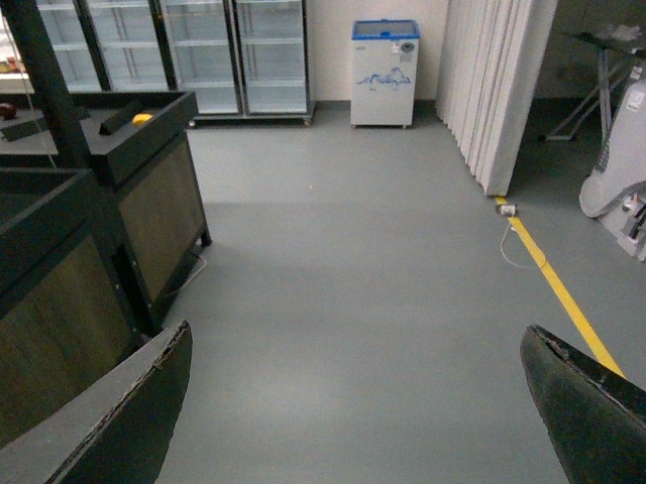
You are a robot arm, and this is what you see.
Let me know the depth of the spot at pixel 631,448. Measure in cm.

6.9cm.

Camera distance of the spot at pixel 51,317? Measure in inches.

34.3in.

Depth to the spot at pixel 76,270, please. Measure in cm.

95.0cm.

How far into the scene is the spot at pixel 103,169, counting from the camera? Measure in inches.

41.5in.

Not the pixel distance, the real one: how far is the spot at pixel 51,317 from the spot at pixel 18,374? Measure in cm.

12.9cm.

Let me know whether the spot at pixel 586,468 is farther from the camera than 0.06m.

Yes.

